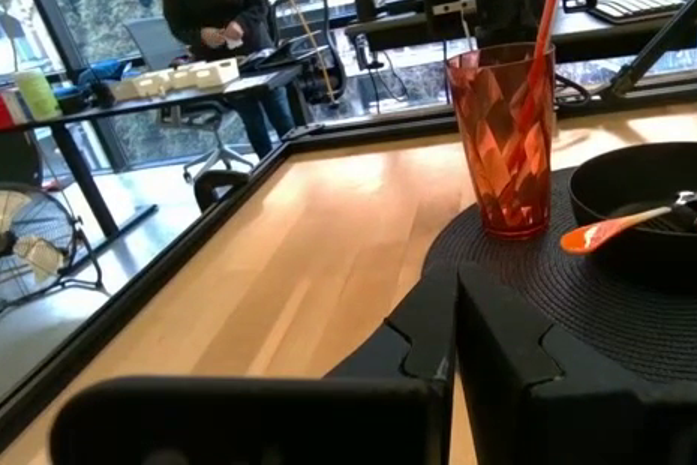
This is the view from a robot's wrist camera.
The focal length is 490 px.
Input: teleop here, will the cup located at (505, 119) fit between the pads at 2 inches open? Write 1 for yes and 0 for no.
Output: 0
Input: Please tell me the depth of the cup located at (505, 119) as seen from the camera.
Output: Roughly 40.2 centimetres.
